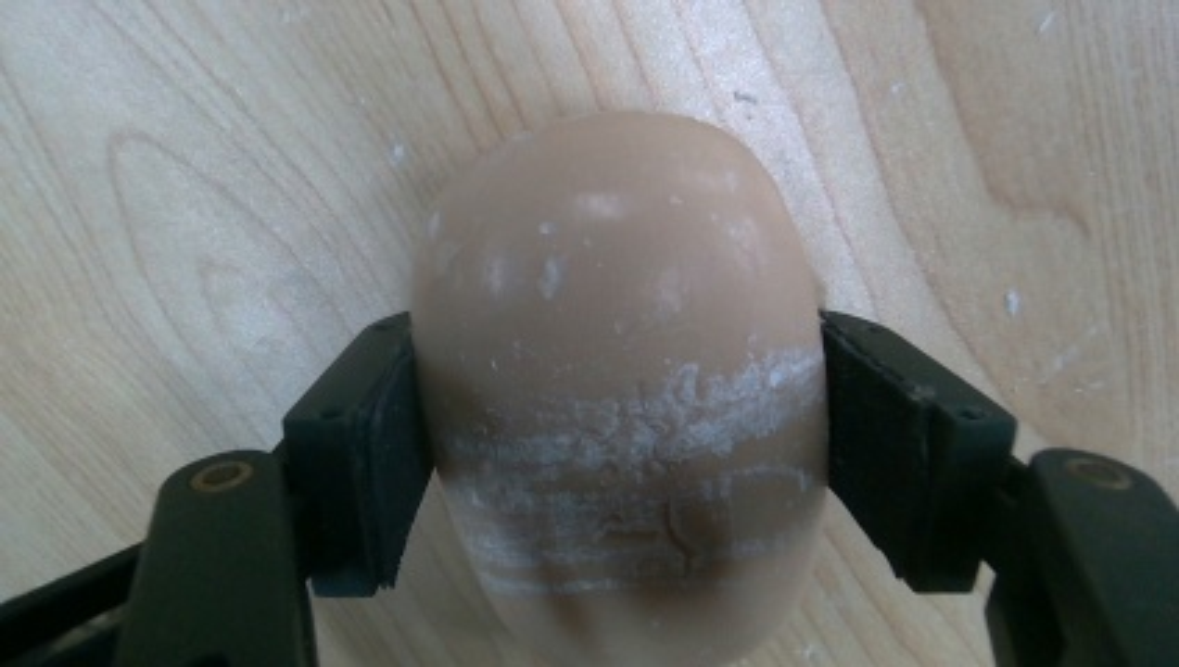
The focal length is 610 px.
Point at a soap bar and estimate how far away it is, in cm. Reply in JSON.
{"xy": [615, 312], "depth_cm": 6.5}
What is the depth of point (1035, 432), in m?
0.108
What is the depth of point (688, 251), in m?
0.066
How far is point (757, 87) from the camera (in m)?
0.089
